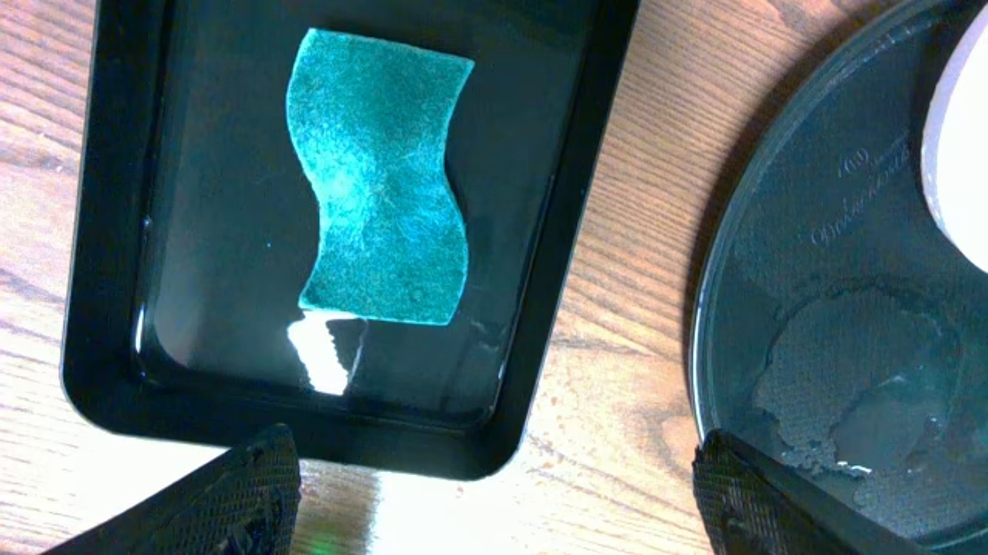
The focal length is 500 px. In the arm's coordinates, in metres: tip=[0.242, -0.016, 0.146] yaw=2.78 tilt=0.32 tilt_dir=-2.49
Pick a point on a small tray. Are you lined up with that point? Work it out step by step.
Small tray: pixel (196, 233)
Going straight down, the gripper lands at: (445, 301)
Offset right in the image ≈ -0.109 m
Offset up in the image ≈ 0.028 m
Image right, in the arm's axes = (cos(yaw), sin(yaw)) = (cos(2.78), sin(2.78)) = (-0.935, 0.354)
Image up, in the arm's axes = (-sin(yaw), cos(yaw)) = (-0.354, -0.935)
Move = offset right × image right + offset up × image up = -0.109 × (-0.935, 0.354) + 0.028 × (-0.354, -0.935) = (0.092, -0.065) m
New position = tip + move = (0.242, -0.016) + (0.092, -0.065) = (0.334, -0.081) m
Length of the move = √(0.092² + (-0.065)²) = 0.113 m
Lined up (within 0.02 m)? 0.113 ≥ 0.02, so no
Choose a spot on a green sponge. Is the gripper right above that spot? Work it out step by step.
Green sponge: pixel (375, 87)
Going straight down, the gripper lands at: (445, 301)
Offset right in the image ≈ -0.027 m
Offset up in the image ≈ 0.088 m
Image right, in the arm's axes = (cos(yaw), sin(yaw)) = (cos(2.78), sin(2.78)) = (-0.935, 0.354)
Image up, in the arm's axes = (-sin(yaw), cos(yaw)) = (-0.354, -0.935)
Move = offset right × image right + offset up × image up = -0.027 × (-0.935, 0.354) + 0.088 × (-0.354, -0.935) = (-0.006, -0.092) m
New position = tip + move = (0.242, -0.016) + (-0.006, -0.092) = (0.236, -0.108) m
Length of the move = √((-0.006)² + (-0.092)²) = 0.092 m
Lined up (within 0.02 m)? 0.092 ≥ 0.02, so no
